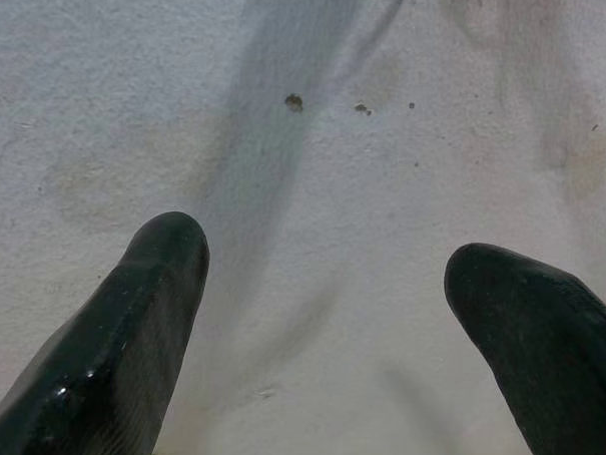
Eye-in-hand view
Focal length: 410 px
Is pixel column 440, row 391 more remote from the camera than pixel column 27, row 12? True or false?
True
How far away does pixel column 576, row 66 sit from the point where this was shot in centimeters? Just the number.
23.1
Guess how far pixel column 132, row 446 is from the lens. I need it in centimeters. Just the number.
6.5
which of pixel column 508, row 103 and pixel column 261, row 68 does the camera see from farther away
pixel column 508, row 103
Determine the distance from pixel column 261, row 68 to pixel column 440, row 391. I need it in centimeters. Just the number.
31.8
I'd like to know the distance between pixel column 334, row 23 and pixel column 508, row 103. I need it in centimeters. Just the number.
11.8
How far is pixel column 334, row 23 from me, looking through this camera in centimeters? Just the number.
16.6
